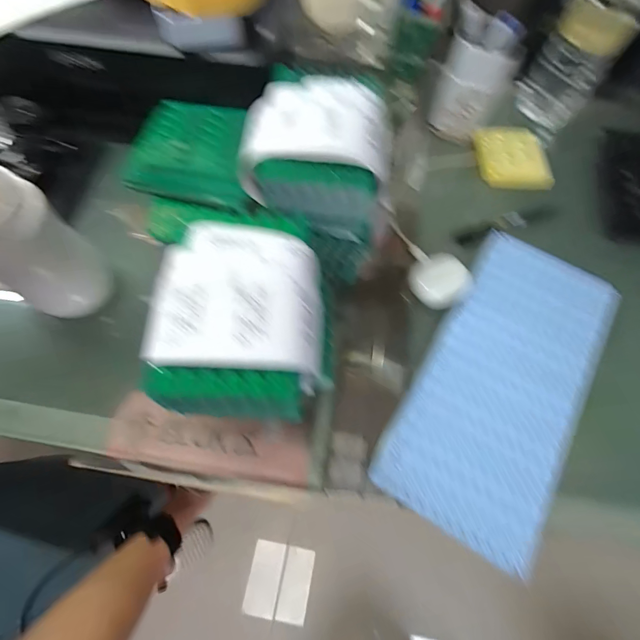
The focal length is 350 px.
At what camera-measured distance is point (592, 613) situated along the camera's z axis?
1002mm

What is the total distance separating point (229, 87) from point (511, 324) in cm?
37.3

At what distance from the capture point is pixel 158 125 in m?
0.371

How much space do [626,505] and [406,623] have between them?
114.8cm

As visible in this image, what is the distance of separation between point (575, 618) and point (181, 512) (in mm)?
1229

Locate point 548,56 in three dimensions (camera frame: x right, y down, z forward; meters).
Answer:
(0.279, -0.322, 0.426)

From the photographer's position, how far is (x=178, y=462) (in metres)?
0.312

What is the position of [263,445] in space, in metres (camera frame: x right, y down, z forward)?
(-0.051, 0.113, 0.316)

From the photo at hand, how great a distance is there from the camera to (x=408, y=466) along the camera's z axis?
11.68 inches

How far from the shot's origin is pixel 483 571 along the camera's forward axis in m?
1.191

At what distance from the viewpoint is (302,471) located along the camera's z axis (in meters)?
0.308

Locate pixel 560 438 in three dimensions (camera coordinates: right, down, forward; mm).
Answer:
(215, 106, 313)

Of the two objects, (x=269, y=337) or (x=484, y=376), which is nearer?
(x=269, y=337)

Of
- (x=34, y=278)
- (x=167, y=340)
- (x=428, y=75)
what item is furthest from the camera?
(x=428, y=75)

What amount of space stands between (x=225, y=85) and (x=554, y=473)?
1.566 feet

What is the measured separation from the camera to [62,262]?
1.044 ft

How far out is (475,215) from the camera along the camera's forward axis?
0.413 m

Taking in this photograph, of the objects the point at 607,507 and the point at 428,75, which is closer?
the point at 607,507

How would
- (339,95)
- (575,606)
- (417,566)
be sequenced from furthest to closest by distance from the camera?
(417,566) > (575,606) > (339,95)

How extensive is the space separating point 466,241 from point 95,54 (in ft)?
1.394

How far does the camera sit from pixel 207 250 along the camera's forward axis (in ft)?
0.748

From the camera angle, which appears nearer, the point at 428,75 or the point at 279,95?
the point at 279,95

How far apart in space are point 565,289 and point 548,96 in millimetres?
287
